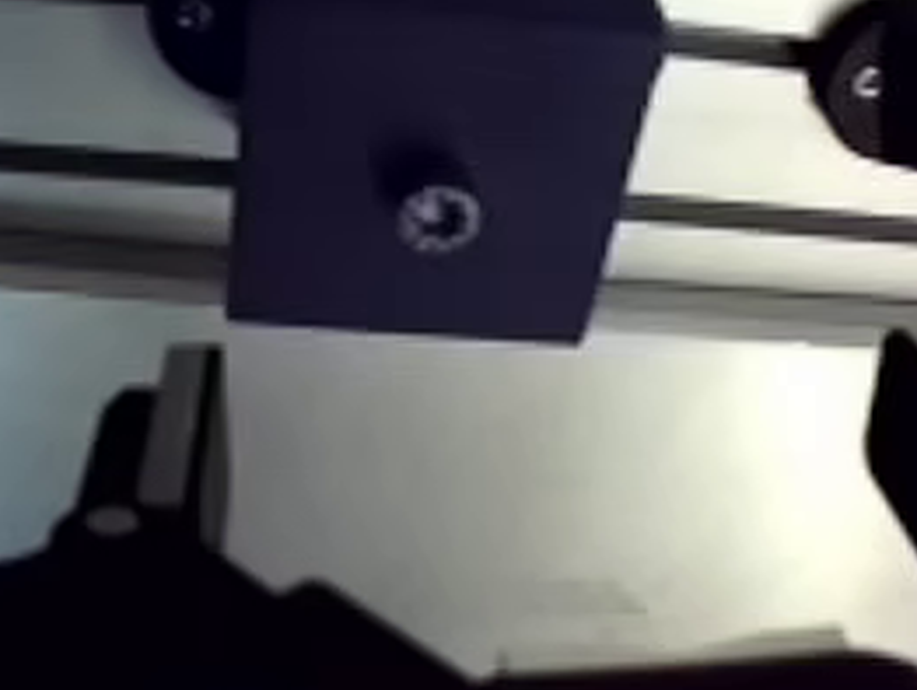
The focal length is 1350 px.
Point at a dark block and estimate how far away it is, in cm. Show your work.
Pixel: (453, 40)
Edge pixels: (246, 86), (641, 113)
Size in the image = sqrt((641 - 246)^2 + (113 - 86)^2) = 396 px
True size: about 7.2 cm
Depth = focal length * true size / size in the image = 1350 * 7.2 / 396 = 24.5 cm
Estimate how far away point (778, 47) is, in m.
0.320
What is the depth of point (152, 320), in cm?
34.7
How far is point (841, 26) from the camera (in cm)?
30.4
